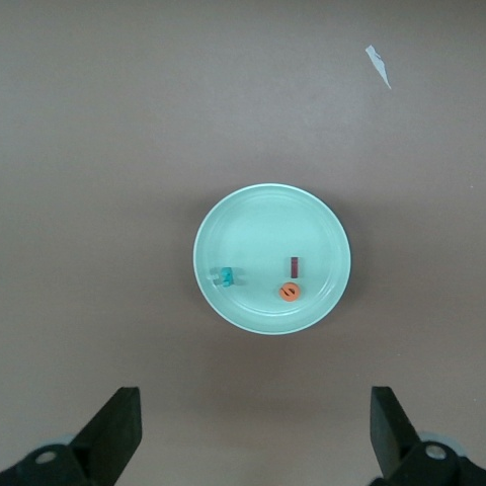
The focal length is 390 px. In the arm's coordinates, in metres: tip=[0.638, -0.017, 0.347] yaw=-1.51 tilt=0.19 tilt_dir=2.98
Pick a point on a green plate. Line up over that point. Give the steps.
Green plate: at (258, 218)
Where the gripper would land: (284, 221)
Gap right in the picture ~ -0.033 m
Gap up in the picture ~ 0.005 m
Picture right, in the arm's axes = (cos(yaw), sin(yaw)) = (cos(-1.51), sin(-1.51)) = (0.061, -0.998)
Picture up, in the arm's axes = (-sin(yaw), cos(yaw)) = (0.998, 0.061)
Move = gap right * picture right + gap up * picture up = -0.033 * (0.061, -0.998) + 0.005 * (0.998, 0.061) = (0.003, 0.033) m
Target = tip + move = (0.638, -0.017) + (0.003, 0.033) = (0.641, 0.016) m
Distance to move = sqrt(0.003**2 + 0.033**2) = 0.033 m
Already lined up (within 0.02 m)? 0.033 >= 0.02, so no
